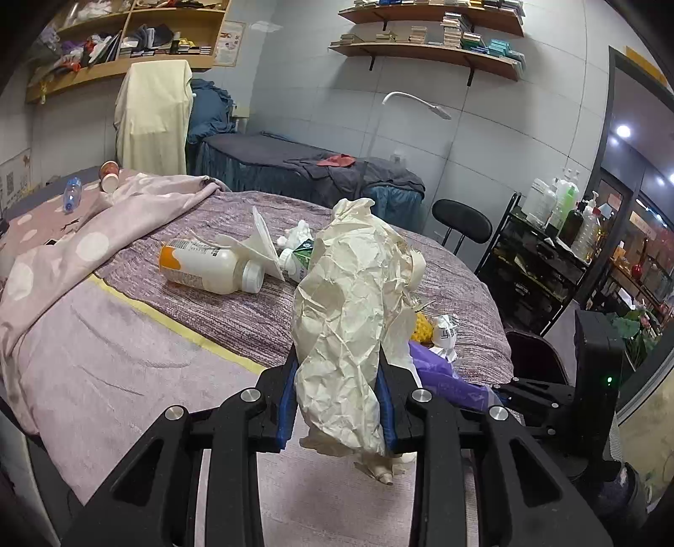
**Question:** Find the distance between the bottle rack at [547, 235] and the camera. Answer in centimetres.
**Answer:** 61.1cm

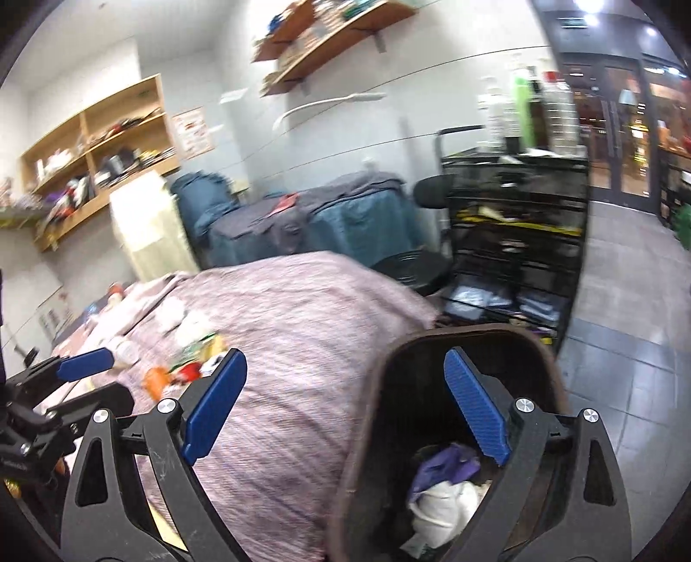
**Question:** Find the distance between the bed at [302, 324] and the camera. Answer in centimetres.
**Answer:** 30.3cm

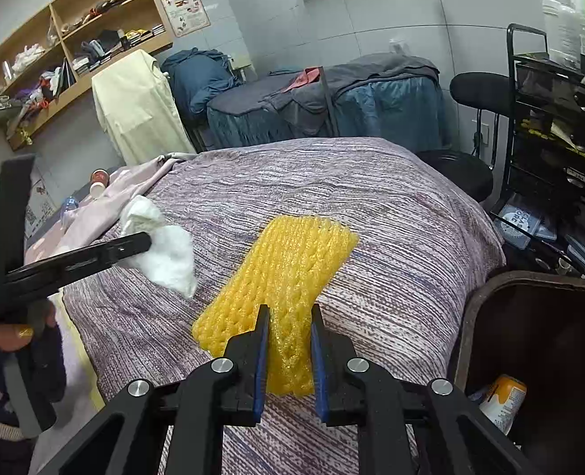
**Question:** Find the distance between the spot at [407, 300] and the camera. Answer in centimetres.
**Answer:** 17.1cm

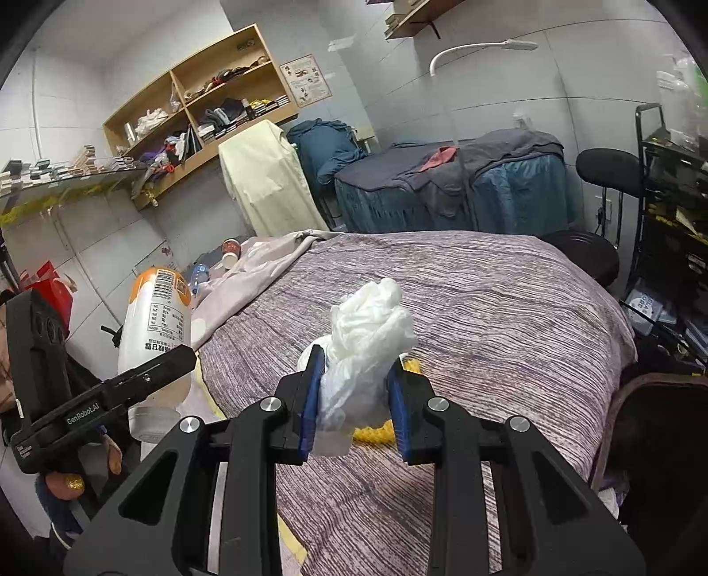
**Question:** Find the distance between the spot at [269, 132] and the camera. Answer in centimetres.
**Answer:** 146.9cm

